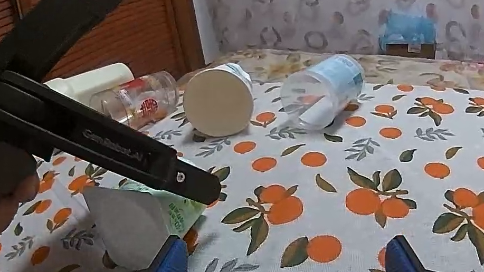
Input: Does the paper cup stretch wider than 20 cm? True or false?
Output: false
